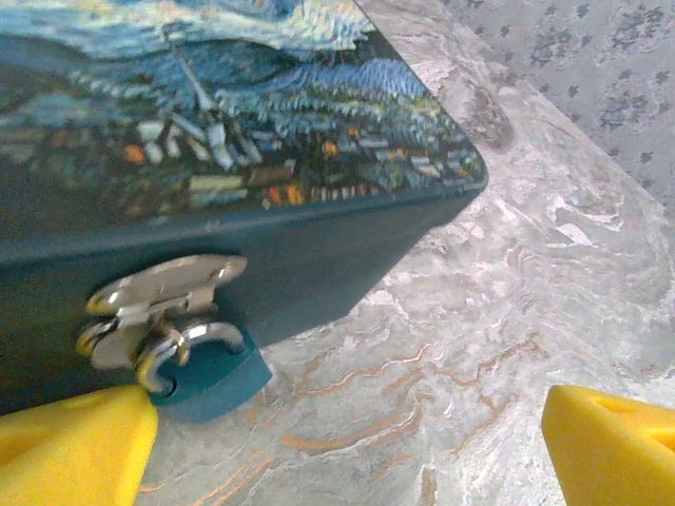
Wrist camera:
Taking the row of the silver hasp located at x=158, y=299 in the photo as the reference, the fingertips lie below it.
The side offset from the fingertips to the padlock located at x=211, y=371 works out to 2.9 cm left.
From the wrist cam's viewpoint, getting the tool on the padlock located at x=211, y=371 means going up.
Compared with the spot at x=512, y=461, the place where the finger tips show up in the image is higher.
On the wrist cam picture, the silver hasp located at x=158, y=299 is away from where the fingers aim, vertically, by 3.7 cm up.
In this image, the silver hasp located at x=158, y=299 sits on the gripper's left.
